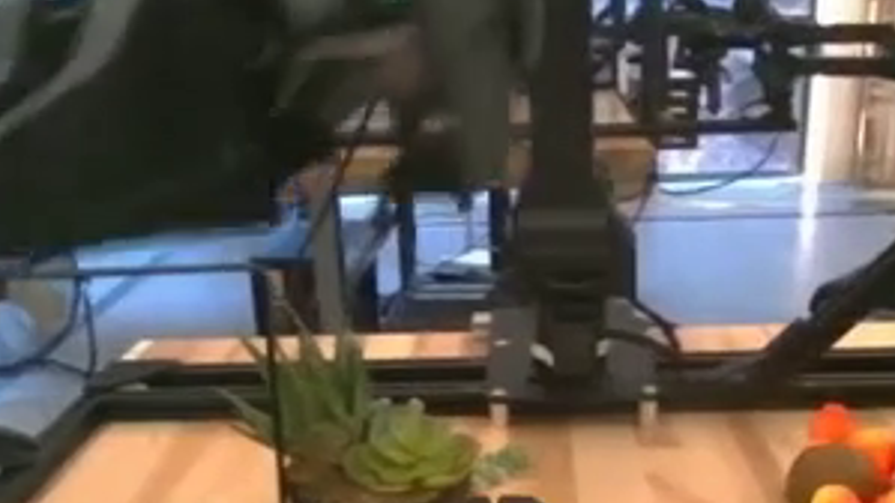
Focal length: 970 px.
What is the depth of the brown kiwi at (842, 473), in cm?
52.8
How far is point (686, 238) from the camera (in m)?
3.835
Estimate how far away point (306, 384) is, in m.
0.520
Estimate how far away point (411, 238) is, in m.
3.104
